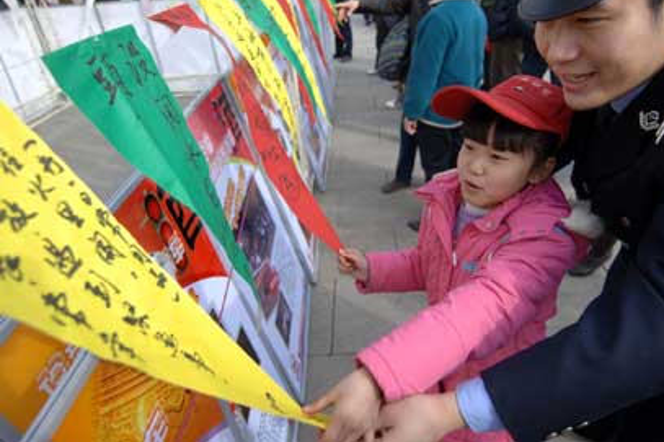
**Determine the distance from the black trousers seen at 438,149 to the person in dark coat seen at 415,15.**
Roughly 2.4 feet.

